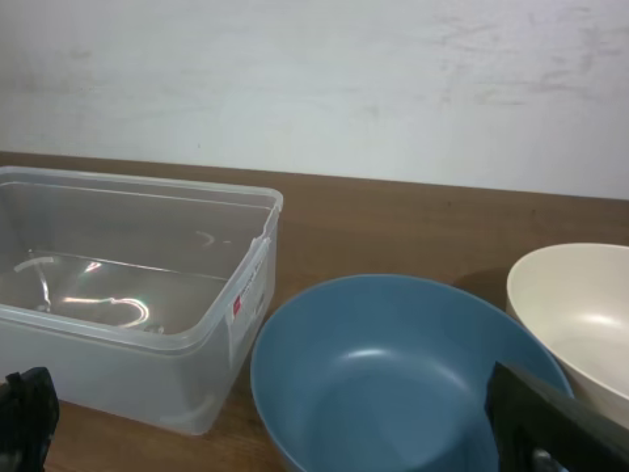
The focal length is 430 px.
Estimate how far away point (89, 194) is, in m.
0.41
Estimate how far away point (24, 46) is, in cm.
67.9
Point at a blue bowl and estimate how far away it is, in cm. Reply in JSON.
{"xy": [379, 349], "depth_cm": 31.2}
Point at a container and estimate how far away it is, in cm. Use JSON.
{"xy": [109, 283], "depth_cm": 42.3}
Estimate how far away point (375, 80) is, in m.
0.55
